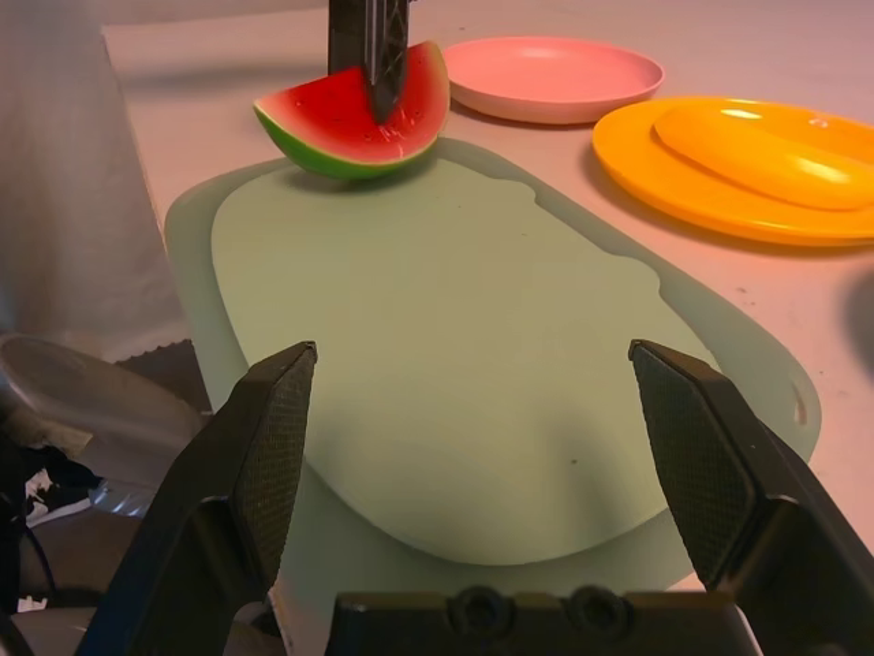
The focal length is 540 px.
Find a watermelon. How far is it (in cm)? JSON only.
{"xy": [320, 122], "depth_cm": 29.9}
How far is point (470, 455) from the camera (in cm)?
18.9
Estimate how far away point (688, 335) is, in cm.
23.3
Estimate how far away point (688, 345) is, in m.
0.228
